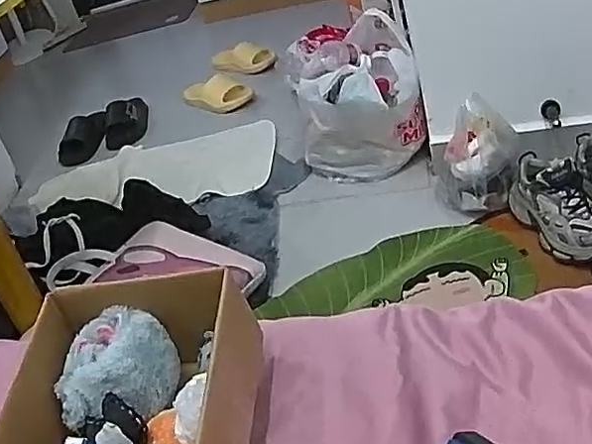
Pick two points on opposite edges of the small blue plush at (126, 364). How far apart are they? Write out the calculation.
Real span ≈ 9.2 cm
Endpoints: (59, 380), (177, 353)
Apparent span = √((177 − 59)² + (380 − 353)²) = 121 px
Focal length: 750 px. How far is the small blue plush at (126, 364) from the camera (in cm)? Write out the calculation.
Distance from the camera = focal length × real span ÷ apparent span = 750 × 9.2 ÷ 121 = 57.0 cm
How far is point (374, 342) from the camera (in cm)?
57.1
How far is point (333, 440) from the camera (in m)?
0.510
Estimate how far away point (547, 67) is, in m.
1.319
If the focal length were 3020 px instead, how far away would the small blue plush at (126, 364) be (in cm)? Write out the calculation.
Distance from the camera = focal length × real span ÷ apparent span = 3020 × 9.2 ÷ 121 = 229.6 cm
